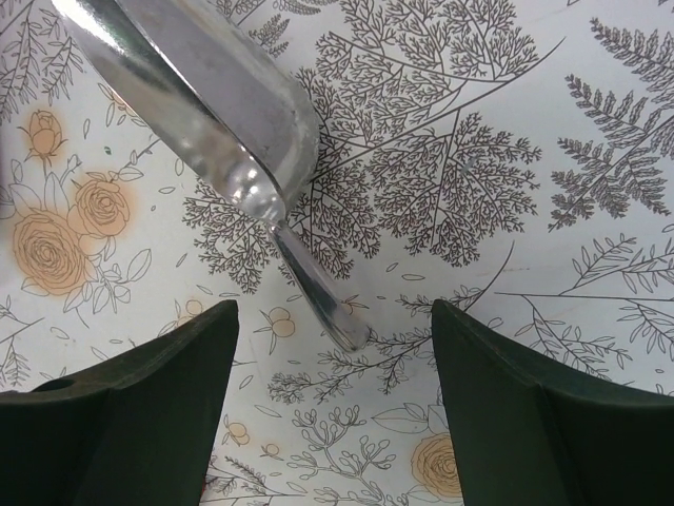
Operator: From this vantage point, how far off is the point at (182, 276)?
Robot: 191 millimetres.
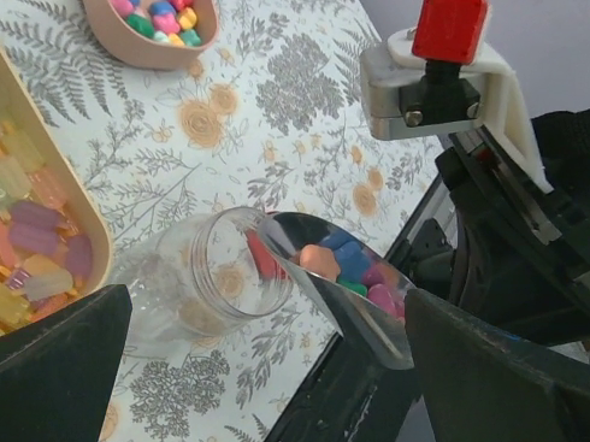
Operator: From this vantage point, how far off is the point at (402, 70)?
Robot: 163 millimetres.
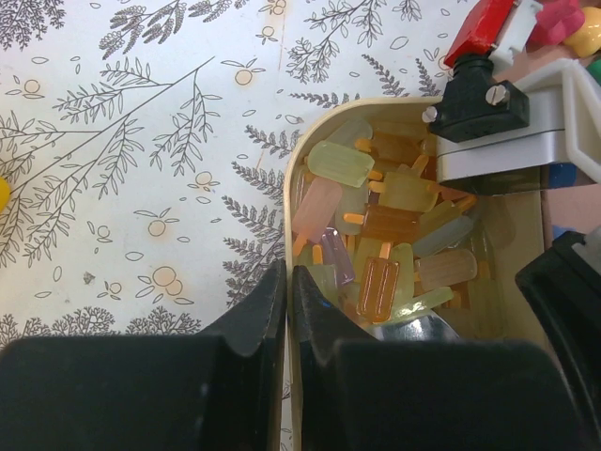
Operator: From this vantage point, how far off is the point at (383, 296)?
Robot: 169 millimetres.
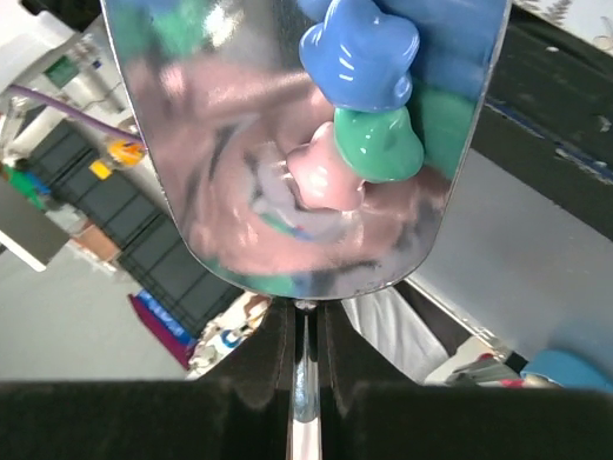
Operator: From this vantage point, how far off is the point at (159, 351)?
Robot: 2583 millimetres.
